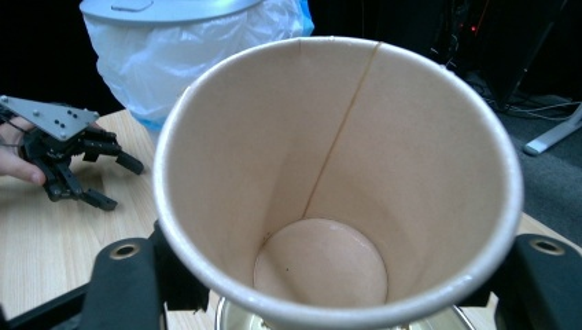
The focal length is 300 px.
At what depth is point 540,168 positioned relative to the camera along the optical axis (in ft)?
4.493

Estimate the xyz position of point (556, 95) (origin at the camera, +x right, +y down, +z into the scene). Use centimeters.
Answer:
(157.8, -40.9, 175.7)

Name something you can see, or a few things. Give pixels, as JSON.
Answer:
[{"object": "cup", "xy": [336, 180]}]

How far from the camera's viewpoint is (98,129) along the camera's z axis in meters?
0.430

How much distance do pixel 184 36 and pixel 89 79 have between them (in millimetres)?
1566

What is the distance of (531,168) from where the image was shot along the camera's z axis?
137.1cm

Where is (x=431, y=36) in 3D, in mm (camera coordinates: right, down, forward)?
(709, -643, 1489)

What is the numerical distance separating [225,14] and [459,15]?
6.189 feet

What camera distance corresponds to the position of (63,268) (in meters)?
0.350

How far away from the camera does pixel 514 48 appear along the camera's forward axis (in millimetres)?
1490

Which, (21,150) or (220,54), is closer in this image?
(220,54)

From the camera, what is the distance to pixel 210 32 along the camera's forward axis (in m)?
0.262

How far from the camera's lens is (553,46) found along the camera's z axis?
1.617 meters

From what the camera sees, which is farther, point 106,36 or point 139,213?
point 139,213

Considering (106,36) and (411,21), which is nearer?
(106,36)

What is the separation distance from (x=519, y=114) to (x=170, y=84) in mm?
1984

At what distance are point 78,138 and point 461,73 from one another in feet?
7.029

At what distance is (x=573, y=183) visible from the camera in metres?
1.294
